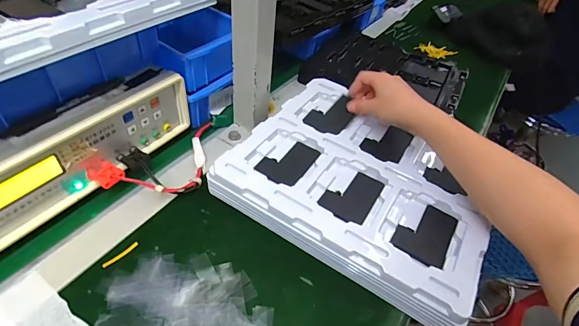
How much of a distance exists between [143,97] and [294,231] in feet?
0.809

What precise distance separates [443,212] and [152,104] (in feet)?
1.268

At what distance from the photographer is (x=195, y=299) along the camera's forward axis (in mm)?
347

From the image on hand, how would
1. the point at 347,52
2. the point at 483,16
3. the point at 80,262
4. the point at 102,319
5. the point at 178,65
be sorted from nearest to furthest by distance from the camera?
1. the point at 102,319
2. the point at 80,262
3. the point at 178,65
4. the point at 347,52
5. the point at 483,16

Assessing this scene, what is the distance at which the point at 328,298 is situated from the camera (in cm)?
36.1

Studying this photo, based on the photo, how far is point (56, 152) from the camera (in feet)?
1.177

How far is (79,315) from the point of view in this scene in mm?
327

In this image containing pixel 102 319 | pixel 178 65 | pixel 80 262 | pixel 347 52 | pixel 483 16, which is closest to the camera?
pixel 102 319

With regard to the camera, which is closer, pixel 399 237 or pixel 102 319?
pixel 102 319

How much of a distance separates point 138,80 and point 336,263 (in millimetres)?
326

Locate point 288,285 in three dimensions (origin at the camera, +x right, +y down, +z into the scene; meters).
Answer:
(-0.001, 0.132, 0.367)

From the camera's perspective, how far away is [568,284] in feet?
0.968

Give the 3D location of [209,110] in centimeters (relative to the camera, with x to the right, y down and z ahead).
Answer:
(-12.2, -8.1, 52.3)

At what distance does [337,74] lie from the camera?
0.610 meters

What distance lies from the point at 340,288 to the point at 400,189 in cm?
14.2

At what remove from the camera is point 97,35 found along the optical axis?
309 mm

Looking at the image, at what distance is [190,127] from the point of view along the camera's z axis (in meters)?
0.507

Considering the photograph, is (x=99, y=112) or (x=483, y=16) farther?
(x=483, y=16)

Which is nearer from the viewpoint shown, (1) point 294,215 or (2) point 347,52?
(1) point 294,215

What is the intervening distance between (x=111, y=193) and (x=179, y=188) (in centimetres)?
8.5

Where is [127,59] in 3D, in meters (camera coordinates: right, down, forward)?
(-0.199, -0.127, 0.418)

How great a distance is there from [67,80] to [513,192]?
0.480 m

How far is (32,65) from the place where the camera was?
0.913ft
